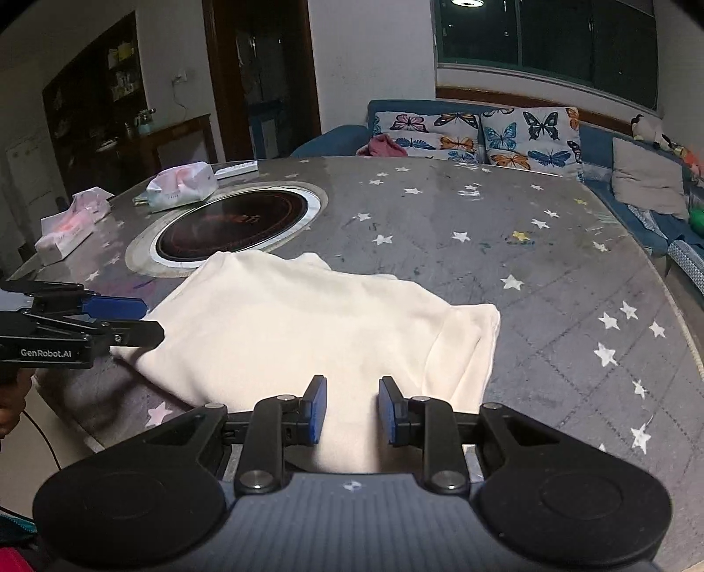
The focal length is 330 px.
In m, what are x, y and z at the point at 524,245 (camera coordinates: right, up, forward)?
(0.192, 0.067, 0.329)

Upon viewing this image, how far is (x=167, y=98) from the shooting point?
2.081 m

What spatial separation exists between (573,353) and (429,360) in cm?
12.0

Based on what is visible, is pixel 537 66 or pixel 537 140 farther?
pixel 537 66

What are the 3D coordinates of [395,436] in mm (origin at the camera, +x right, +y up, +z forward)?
(13, -39, 91)

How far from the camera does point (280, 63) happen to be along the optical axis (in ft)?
10.211

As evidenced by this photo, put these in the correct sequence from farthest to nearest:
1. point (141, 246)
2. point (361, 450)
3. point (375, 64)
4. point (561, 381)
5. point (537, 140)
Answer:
point (375, 64)
point (537, 140)
point (141, 246)
point (561, 381)
point (361, 450)

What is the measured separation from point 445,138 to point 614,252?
5.168 ft

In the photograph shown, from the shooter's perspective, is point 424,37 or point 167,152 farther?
point 167,152

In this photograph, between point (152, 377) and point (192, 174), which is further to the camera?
point (192, 174)

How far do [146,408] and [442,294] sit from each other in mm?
254

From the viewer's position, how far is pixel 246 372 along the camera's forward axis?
0.596ft

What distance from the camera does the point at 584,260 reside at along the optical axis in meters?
0.300

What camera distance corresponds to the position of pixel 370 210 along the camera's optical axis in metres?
0.422

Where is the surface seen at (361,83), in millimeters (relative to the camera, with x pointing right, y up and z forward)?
(52, 1434, 1773)

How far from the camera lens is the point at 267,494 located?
5.2cm

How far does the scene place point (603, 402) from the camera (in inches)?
6.56

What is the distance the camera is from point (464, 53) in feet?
6.354

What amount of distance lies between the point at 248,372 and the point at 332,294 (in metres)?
0.094

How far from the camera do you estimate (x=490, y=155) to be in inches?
63.11

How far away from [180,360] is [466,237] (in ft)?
1.016

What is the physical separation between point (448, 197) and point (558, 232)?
0.553ft

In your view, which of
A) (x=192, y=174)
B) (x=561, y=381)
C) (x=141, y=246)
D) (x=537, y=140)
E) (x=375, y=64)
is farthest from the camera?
(x=375, y=64)
